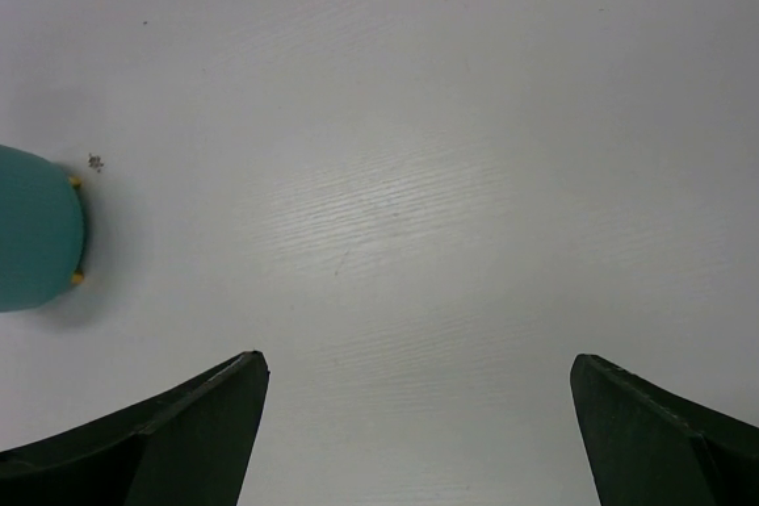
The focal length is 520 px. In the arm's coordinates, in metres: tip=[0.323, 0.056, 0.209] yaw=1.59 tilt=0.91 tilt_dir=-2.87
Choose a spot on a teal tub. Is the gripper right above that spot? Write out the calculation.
Teal tub: at (42, 221)
Going straight down, the gripper lands at: (517, 326)
Gap right in the image ≈ -0.376 m
Gap up in the image ≈ 0.084 m
Image right, in the arm's axes = (cos(yaw), sin(yaw)) = (cos(1.59), sin(1.59)) = (-0.019, 1.000)
Image up, in the arm's axes = (-sin(yaw), cos(yaw)) = (-1.000, -0.019)
Move = gap right × image right + gap up × image up = -0.376 × (-0.019, 1.000) + 0.084 × (-1.000, -0.019) = (-0.077, -0.378) m
Goal = tip + move = (0.323, 0.056) + (-0.077, -0.378) = (0.246, -0.322) m
Distance to move = √((-0.077)² + (-0.378)²) = 0.386 m
Lined up (within 0.02 m)? 0.386 ≥ 0.02, so no
